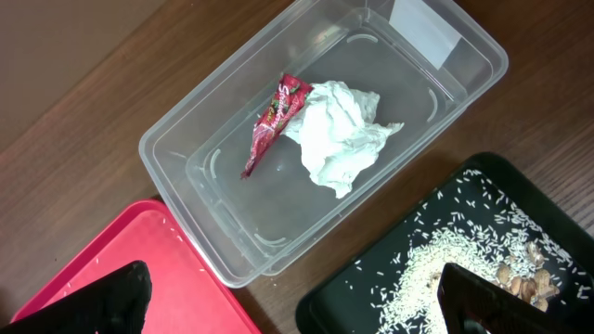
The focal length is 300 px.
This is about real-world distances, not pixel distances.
Between pixel [103, 129] and pixel [305, 206], the distance is 33 centimeters.
Measured from the camera, pixel [305, 206] is 36 centimeters away.
The range from the camera to pixel [23, 254] is 43 centimeters.
